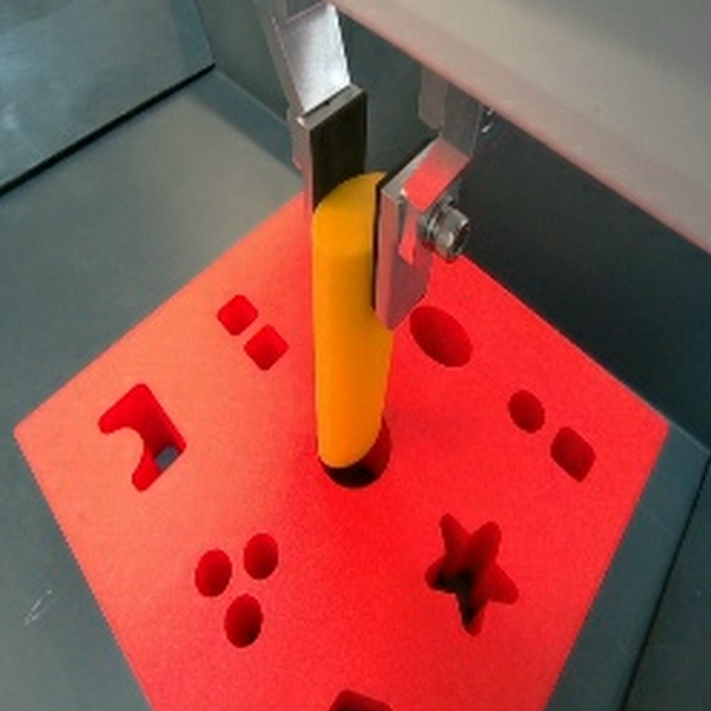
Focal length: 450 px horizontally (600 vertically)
[request] What's the distance from my viewpoint to the spot at pixel (207, 657)?
[reply] Approximately 0.169m.
[request] What's the distance from my viewpoint to the spot at pixel (219, 216)?
[reply] Approximately 0.354m.
[request] What's the distance from my viewpoint to the spot at pixel (144, 488)?
[reply] Approximately 0.213m.
[request] What's the distance from my viewpoint to the spot at pixel (603, 520)?
[reply] Approximately 0.202m.
[request] What's the distance from my viewpoint to the spot at pixel (643, 265)?
[reply] Approximately 0.262m.
[request] What's the distance from my viewpoint to the spot at pixel (127, 609)?
[reply] Approximately 0.175m.
[request] Has the spot at pixel (4, 374) got more than 0.6m of space between it and the camera? Answer yes or no.
[reply] No
[request] I need the actual distance from the spot at pixel (603, 520) to the spot at pixel (4, 374), not the on-screen one.
[reply] Roughly 0.349m in a straight line.
